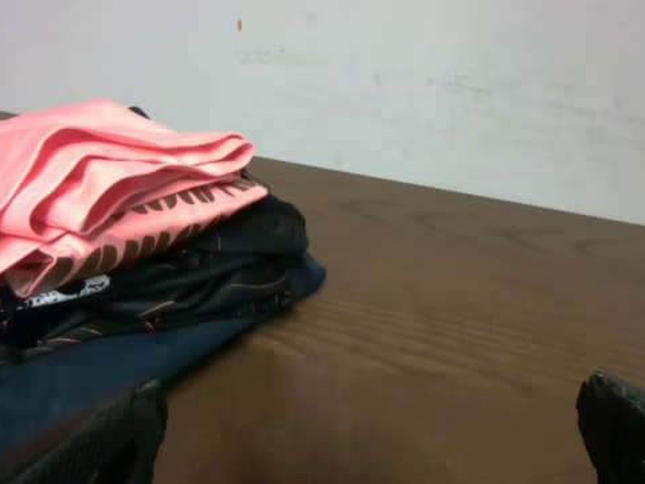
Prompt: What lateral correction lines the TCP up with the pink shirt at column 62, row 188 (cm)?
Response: left by 14.4

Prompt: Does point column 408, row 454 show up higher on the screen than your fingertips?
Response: no

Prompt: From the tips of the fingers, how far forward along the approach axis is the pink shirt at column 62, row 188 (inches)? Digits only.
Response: 4.7

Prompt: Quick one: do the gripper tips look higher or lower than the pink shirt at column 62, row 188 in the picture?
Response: lower

